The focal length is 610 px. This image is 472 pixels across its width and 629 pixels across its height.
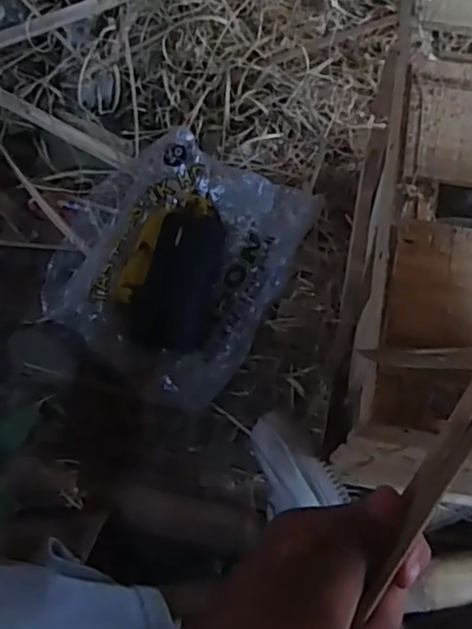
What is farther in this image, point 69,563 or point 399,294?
point 69,563

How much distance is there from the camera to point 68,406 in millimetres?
689

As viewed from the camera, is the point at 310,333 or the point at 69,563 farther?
the point at 310,333

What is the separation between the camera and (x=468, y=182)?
0.347 metres

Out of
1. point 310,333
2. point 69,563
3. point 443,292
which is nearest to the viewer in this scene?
point 443,292

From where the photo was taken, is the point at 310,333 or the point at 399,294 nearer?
the point at 399,294

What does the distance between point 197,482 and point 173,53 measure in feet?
1.817

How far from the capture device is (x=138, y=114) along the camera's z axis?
2.663 ft

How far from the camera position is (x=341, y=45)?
0.748 meters

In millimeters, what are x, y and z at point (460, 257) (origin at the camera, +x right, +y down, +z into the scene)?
(125, -33, 330)

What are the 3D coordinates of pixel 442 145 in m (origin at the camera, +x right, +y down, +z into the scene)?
(0.125, -0.103, 0.355)

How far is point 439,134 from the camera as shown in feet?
1.174

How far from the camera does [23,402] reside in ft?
2.251

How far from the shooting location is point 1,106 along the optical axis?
786 mm

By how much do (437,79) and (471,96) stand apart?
0.024 m

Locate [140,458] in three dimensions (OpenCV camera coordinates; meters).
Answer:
(-0.103, 0.154, 0.677)

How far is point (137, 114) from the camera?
0.811 m

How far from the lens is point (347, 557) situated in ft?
0.926

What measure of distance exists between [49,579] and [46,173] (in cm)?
49.7

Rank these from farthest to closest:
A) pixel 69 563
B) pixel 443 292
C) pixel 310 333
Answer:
1. pixel 310 333
2. pixel 69 563
3. pixel 443 292

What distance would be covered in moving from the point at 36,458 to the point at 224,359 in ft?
0.718

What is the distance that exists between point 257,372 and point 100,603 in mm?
296

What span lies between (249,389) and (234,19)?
482mm
